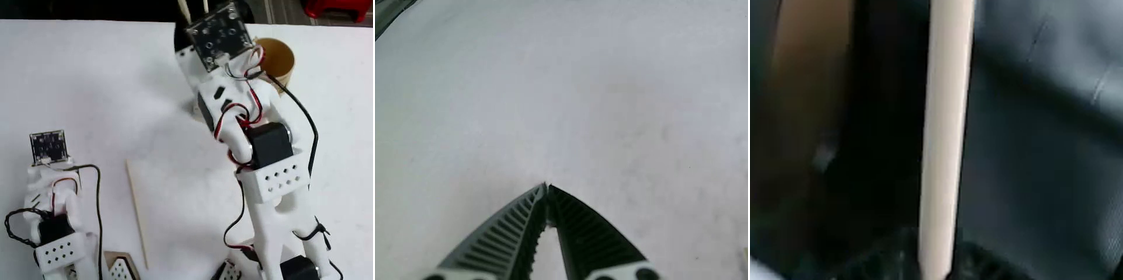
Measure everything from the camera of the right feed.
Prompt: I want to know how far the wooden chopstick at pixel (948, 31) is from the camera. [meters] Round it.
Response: 0.12 meters

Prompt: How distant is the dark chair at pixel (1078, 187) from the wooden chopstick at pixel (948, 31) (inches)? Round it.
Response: 22 inches

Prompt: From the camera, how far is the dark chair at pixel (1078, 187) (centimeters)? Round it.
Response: 66 centimeters

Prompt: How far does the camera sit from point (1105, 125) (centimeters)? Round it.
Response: 62 centimeters

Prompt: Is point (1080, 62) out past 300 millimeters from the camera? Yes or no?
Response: yes

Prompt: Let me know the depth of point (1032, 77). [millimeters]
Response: 651 millimeters

